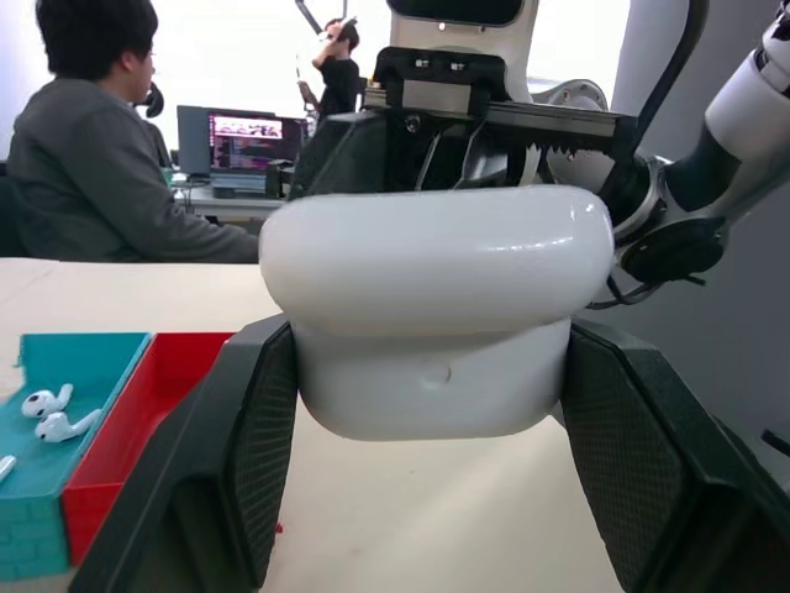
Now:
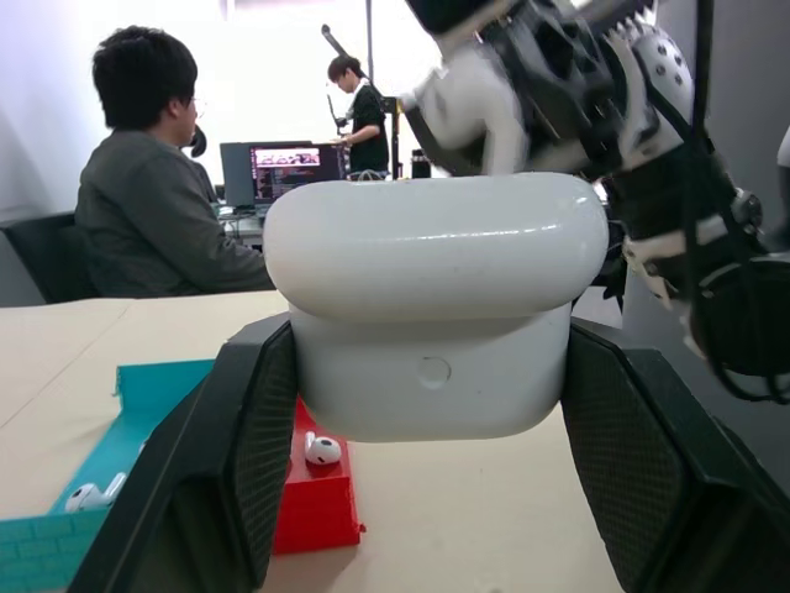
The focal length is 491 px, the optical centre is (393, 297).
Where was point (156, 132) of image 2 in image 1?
[106, 85]
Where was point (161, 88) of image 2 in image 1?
[113, 38]
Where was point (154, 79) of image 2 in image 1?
[107, 26]
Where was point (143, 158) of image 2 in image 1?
[88, 110]
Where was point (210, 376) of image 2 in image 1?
on the gripper
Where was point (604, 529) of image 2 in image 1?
on the gripper
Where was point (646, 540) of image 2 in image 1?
on the gripper
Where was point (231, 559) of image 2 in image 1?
on the gripper
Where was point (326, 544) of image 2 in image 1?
hidden
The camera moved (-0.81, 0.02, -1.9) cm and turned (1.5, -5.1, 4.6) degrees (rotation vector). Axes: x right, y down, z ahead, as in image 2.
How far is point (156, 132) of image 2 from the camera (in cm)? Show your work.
Match in image 1: (106, 85)
Lens distortion: small
Corrected for the turn = (106, 85) rotated by (-1.5, 5.1, -4.6) degrees = (150, 130)
Parallax in x = 150 − 156 = -6 px, too small to triangulate
Depth ≈ 109.7 cm
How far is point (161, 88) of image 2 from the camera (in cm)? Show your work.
Match in image 1: (113, 38)
Lens distortion: small
Corrected for the turn = (113, 38) rotated by (-1.5, 5.1, -4.6) degrees = (153, 86)
Parallax in x = 153 − 161 = -8 px, too small to triangulate
Depth ≈ 106.1 cm
